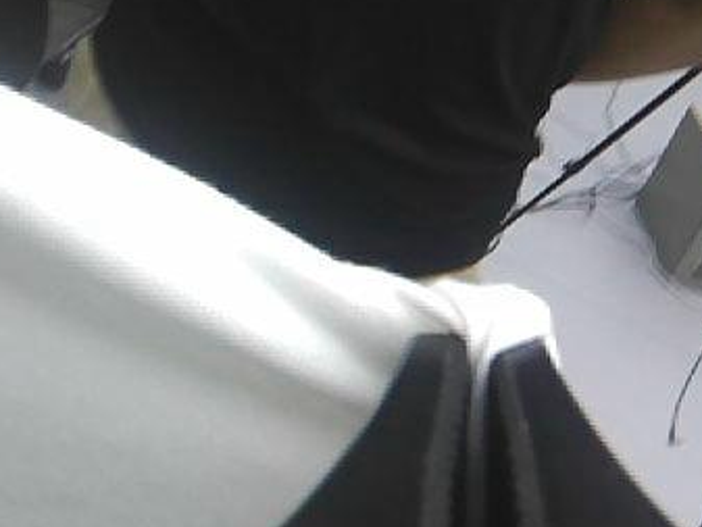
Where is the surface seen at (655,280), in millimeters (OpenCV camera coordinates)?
(637, 38, 2130)

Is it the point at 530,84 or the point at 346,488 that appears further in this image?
the point at 530,84

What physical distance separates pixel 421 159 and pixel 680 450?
1.240 meters

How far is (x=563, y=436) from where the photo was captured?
95 millimetres

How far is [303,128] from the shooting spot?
69.4 cm

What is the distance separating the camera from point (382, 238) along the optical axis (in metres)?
0.746

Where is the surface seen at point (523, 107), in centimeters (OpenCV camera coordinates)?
(11.7, -10.6, 69.0)

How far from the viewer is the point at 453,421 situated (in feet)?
0.324

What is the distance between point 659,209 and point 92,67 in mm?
1643

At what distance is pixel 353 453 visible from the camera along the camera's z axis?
0.308 feet

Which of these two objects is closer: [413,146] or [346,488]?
[346,488]

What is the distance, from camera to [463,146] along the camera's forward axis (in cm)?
69.5

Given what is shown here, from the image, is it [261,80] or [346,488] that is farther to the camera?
[261,80]

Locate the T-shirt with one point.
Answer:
[53, 394]

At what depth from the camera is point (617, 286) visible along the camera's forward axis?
206.9 cm

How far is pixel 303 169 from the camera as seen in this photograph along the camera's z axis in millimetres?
716

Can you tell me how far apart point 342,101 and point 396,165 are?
2.36 inches
